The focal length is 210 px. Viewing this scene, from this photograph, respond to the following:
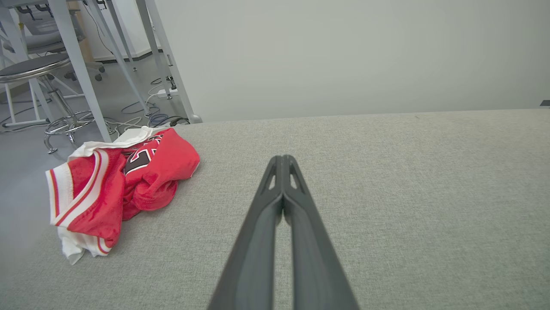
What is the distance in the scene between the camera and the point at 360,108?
2.241 feet

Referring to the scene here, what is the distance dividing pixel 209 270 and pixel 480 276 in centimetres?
26.6

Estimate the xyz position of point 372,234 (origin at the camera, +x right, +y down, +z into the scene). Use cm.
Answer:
(10.9, 9.6, 23.0)

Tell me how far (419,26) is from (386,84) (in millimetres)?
163

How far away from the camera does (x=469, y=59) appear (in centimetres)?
55.4

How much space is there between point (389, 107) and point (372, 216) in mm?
537

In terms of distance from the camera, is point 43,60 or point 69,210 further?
point 43,60

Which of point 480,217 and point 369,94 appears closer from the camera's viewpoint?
point 480,217

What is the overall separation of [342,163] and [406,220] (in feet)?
0.37

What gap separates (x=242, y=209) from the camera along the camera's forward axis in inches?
10.67

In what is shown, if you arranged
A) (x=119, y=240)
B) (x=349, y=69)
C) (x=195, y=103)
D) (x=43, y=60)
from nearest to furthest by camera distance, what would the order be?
1. (x=119, y=240)
2. (x=349, y=69)
3. (x=195, y=103)
4. (x=43, y=60)

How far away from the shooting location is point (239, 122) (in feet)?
1.60

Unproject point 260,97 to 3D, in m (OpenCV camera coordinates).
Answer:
(-0.047, -0.167, 0.702)

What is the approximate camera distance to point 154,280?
21.4cm

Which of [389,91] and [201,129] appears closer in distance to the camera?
[201,129]

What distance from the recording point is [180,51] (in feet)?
2.09

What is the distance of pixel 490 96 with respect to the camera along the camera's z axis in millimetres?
608

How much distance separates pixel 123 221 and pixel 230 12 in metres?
0.55

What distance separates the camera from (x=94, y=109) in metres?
0.94

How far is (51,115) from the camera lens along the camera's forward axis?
1354 millimetres

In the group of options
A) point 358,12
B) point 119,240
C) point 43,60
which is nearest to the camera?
point 119,240

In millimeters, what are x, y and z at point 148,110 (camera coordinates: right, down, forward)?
(-847, -249, 1399)

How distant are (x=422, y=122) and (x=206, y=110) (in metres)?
0.65
